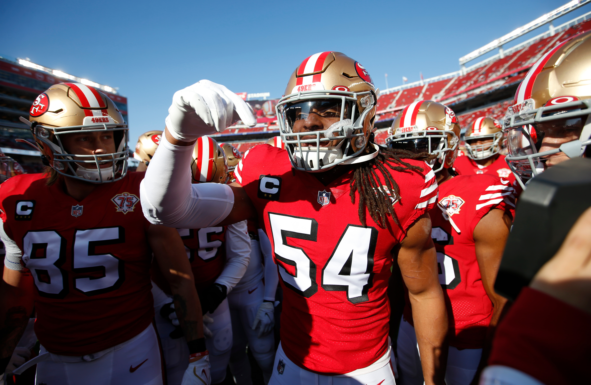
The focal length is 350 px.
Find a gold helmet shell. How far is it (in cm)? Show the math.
Pixel: (335, 90)
Endpoints: (322, 170), (335, 51)
Span in pixels = sqrt((335 - 322)^2 + (170 - 51)^2) = 120 px
Physical span: about 31.0 cm
Depth = focal length * physical span / span in pixels = 350 * 31.0 / 120 = 90.4 cm
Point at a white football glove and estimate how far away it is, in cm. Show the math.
Pixel: (206, 111)
Endpoints: (166, 118), (249, 105)
Span in pixels = sqrt((249 - 166)^2 + (118 - 105)^2) = 84 px
Physical span: about 16.2 cm
Depth = focal length * physical span / span in pixels = 350 * 16.2 / 84 = 67.5 cm
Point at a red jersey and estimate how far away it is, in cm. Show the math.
Pixel: (331, 258)
Endpoints: (285, 150), (354, 369)
Span in pixels = sqrt((354 - 285)^2 + (369 - 150)^2) = 230 px
Physical span: about 58.1 cm
Depth = focal length * physical span / span in pixels = 350 * 58.1 / 230 = 88.4 cm
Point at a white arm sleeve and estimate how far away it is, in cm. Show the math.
Pixel: (181, 192)
Endpoints: (149, 166), (218, 222)
Span in pixels = sqrt((218 - 149)^2 + (222 - 166)^2) = 89 px
Physical span: about 18.9 cm
Depth = focal length * physical span / span in pixels = 350 * 18.9 / 89 = 74.3 cm
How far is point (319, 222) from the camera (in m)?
0.865
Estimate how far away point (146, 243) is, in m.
1.086
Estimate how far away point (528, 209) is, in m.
0.392
